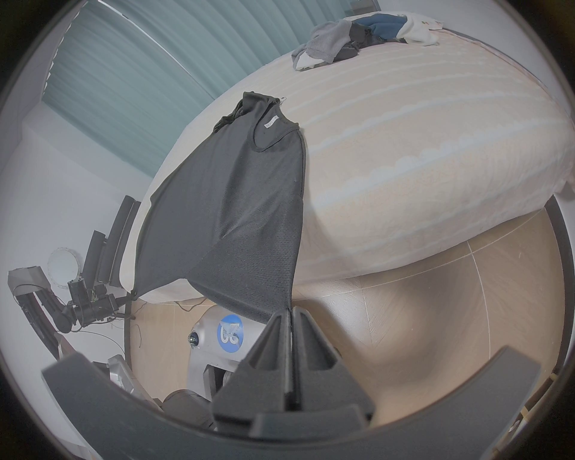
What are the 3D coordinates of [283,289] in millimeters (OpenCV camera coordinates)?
(-3, 45, 115)

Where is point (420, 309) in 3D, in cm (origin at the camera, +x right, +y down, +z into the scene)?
(38.5, 22.9, 33.1)

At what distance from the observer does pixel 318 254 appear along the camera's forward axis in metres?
0.18

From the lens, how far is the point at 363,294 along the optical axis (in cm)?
43.8

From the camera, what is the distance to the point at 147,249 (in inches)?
13.72

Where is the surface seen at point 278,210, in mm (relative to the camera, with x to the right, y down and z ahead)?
(-8, -20, 155)

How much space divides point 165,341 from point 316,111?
153.1 cm

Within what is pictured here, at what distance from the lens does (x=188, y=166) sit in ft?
1.28

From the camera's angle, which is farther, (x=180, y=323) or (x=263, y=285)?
(x=180, y=323)

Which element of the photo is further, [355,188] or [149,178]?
[149,178]

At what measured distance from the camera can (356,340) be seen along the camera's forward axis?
1.269 ft

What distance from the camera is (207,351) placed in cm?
32.8

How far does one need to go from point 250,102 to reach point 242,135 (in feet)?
0.49

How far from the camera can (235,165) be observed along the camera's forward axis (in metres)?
0.23

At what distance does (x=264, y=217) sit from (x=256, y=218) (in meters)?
0.01

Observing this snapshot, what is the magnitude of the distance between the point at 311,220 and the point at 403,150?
12.1cm

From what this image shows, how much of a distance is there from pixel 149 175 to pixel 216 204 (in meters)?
2.85

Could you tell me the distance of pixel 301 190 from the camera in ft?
0.53

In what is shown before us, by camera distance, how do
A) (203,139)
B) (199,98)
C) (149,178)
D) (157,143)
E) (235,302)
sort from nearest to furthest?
(235,302) < (203,139) < (199,98) < (157,143) < (149,178)

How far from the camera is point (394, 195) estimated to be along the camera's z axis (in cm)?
12.5

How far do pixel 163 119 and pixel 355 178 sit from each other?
223.4cm

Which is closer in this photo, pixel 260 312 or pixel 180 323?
pixel 260 312

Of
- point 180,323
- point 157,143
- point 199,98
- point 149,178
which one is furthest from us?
point 149,178
